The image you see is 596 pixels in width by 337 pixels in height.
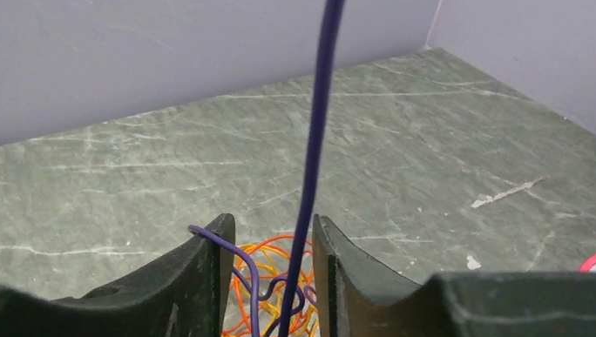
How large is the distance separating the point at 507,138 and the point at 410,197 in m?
0.16

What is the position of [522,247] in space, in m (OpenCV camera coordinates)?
(0.186, 0.066, 0.315)

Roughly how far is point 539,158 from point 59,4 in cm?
51.0

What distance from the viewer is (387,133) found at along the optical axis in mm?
428

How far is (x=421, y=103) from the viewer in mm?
482

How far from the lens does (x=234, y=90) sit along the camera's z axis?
0.50m

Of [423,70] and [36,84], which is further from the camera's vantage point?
[423,70]

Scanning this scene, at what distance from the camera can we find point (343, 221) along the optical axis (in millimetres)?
327

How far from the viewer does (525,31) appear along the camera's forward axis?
19.50 inches

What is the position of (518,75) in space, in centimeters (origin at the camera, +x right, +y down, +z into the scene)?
(29.6, -12.5, 51.7)

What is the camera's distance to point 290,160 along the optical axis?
1.263 ft

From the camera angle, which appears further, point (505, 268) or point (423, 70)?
point (423, 70)

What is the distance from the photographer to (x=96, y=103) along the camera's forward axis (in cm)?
42.5

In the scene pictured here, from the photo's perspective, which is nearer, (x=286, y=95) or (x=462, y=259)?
(x=462, y=259)

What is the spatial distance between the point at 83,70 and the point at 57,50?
3.1 centimetres

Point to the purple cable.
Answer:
(314, 144)

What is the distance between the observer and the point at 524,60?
0.51m

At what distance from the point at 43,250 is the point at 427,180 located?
34.2 centimetres
